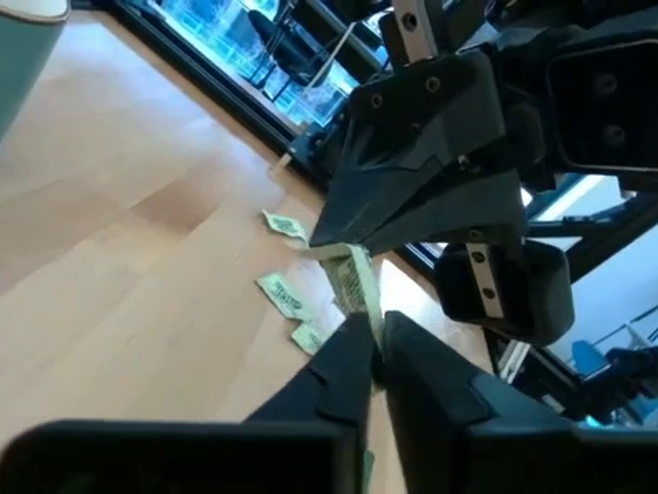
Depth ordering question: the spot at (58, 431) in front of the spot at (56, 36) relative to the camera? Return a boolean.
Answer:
True
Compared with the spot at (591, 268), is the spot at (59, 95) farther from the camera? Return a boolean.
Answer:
False
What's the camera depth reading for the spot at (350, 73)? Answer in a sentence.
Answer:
Along the camera's viewing axis, the spot at (350, 73) is 1.057 meters out.
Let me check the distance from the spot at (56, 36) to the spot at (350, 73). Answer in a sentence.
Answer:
The spot at (56, 36) and the spot at (350, 73) are 0.882 meters apart.
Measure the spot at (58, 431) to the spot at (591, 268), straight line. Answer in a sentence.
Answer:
Measured in 3D, the distance from the spot at (58, 431) to the spot at (591, 268) is 0.720 meters.
